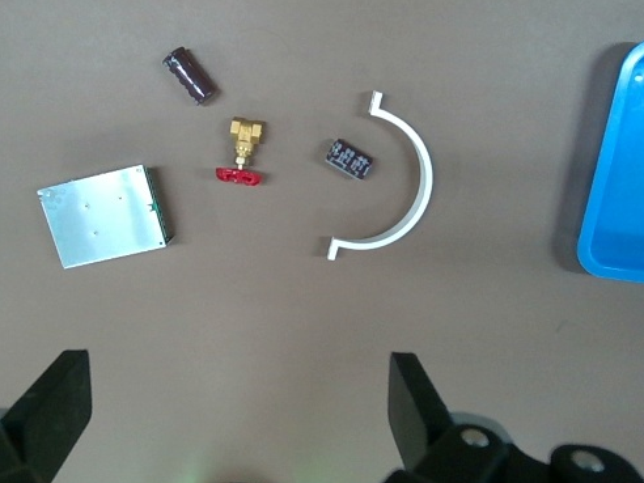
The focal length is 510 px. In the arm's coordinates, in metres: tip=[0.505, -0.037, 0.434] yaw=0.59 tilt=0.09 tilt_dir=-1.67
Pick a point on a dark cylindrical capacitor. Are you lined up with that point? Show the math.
Dark cylindrical capacitor: at (181, 62)
Spot straight below the gripper: (284, 182)
Error right in the image ≈ -0.110 m
Error up in the image ≈ 0.138 m
Image right, in the arm's axes = (cos(yaw), sin(yaw)) = (cos(0.59), sin(0.59)) = (0.831, 0.556)
Image up, in the arm's axes = (-sin(yaw), cos(yaw)) = (-0.556, 0.831)
Move = error right · image right + error up · image up = -0.110 · (0.831, 0.556) + 0.138 · (-0.556, 0.831) = (-0.168, 0.054) m
Goal = tip + move = (0.505, -0.037) + (-0.168, 0.054) = (0.337, 0.017) m
Length of the move = √((-0.168)² + 0.054²) = 0.176 m
Lined up (within 0.02 m)? 0.176 ≥ 0.02, so no
